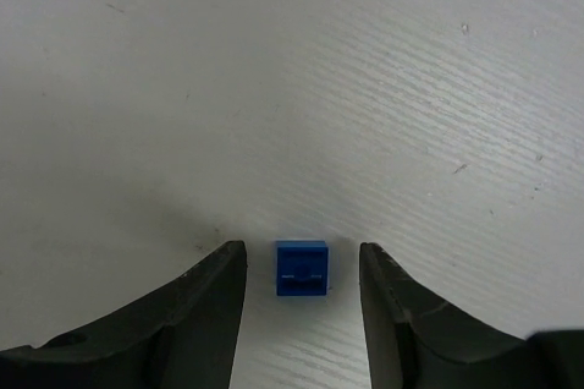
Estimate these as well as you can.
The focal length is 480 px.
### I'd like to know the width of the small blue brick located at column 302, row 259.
16 millimetres

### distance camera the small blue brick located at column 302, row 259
151 millimetres

